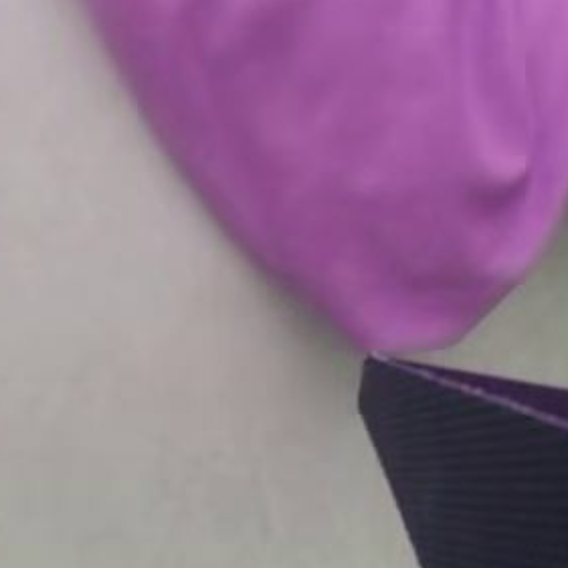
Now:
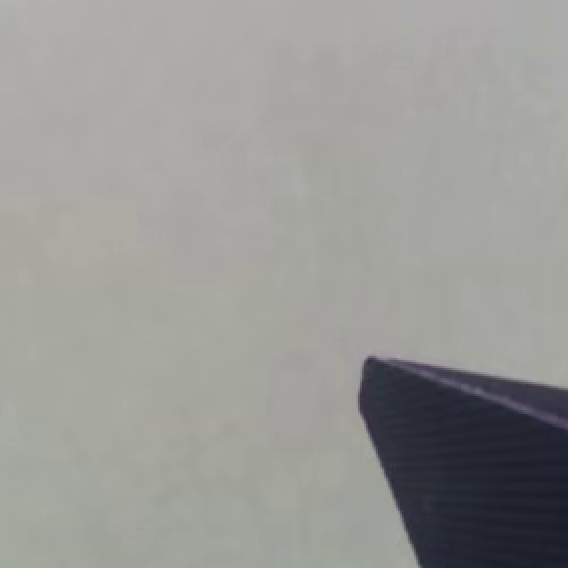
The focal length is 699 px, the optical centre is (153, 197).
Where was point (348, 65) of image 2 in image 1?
[271, 377]
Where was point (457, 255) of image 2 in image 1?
hidden
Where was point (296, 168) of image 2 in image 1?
[206, 533]
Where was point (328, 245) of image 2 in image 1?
out of view
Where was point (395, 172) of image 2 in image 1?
[345, 482]
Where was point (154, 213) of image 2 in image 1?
out of view
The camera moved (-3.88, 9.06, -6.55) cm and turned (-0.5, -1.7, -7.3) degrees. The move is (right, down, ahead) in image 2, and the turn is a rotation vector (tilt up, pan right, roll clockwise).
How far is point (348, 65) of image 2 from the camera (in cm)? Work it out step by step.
Same point in image 1: (271, 377)
Lens distortion: too large to triangulate
Depth by eye: about 22.9 cm
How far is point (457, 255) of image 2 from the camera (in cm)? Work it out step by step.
Same point in image 1: hidden, so can't triangulate
Depth by eye: about 25.2 cm
